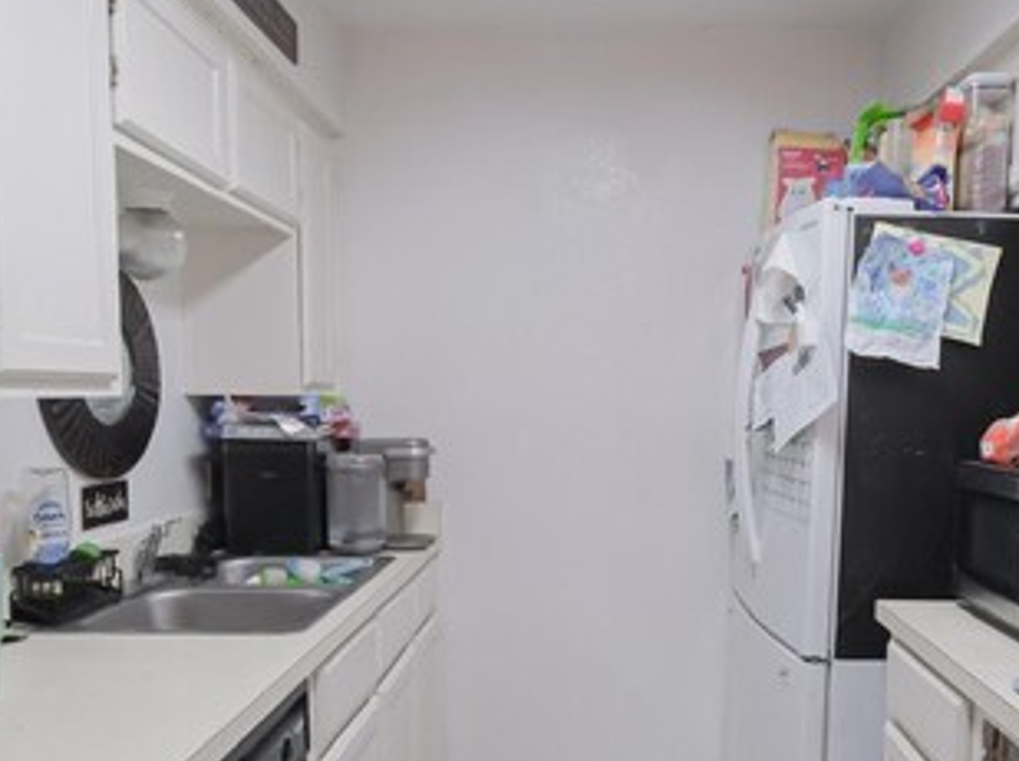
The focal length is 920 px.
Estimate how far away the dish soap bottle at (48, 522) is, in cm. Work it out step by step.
Edge pixels: (52, 468), (51, 564)
Real size ≈ 19.1 cm
Size in pixels = sqrt((52 - 51)^2 + (564 - 468)^2) = 96 px
Distance from the camera = focal length * real size / size in pixels = 920 * 19.1 / 96 = 183.0 cm
